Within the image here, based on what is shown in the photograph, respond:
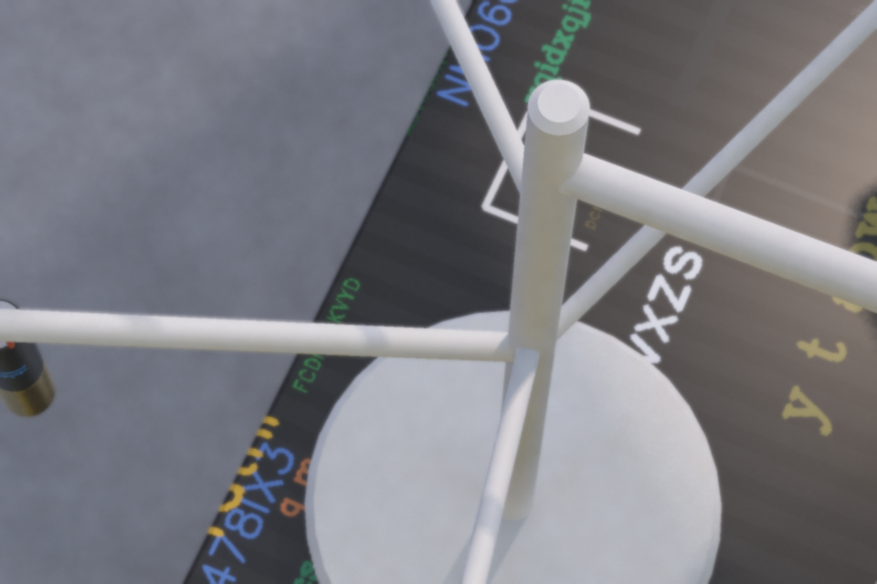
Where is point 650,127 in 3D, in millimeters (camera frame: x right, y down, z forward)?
(75, -58, 793)

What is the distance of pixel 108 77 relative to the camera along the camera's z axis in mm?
1690

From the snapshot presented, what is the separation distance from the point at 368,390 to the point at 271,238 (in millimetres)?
909

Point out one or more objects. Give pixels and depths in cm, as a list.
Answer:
- battery [24,376]: 57.7 cm

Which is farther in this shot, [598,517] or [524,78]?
[524,78]

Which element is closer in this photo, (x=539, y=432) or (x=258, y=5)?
(x=539, y=432)

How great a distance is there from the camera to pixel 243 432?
1585 mm

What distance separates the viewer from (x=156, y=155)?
166.6 cm

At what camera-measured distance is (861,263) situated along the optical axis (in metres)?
0.458

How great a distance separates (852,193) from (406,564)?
20.6 cm

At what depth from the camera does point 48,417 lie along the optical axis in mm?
1589

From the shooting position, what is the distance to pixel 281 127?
5.496ft

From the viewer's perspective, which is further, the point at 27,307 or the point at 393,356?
the point at 27,307

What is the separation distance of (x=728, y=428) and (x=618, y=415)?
0.040 metres

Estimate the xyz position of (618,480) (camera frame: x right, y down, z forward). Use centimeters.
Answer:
(5.8, 6.1, 72.9)

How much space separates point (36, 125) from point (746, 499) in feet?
3.391

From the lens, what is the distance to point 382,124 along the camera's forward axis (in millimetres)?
1676

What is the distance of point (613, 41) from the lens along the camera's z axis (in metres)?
0.805
